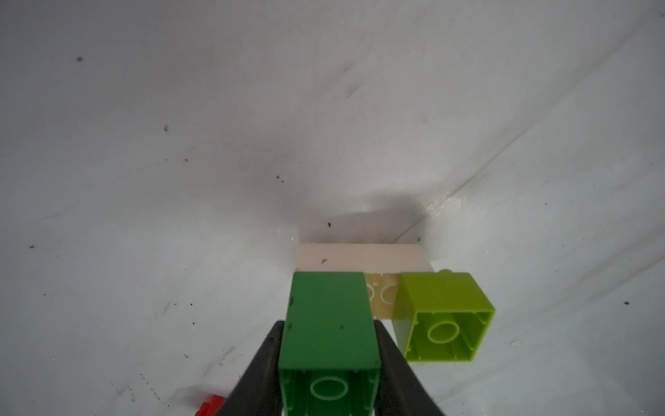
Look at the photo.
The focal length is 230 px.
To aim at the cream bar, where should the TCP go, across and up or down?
15 millimeters right, 14 millimeters up

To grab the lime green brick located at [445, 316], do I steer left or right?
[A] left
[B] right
B

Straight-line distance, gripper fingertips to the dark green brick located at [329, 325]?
15 millimeters

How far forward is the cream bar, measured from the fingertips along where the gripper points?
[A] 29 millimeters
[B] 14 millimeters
A

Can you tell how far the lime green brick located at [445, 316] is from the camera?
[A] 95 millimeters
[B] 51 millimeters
A

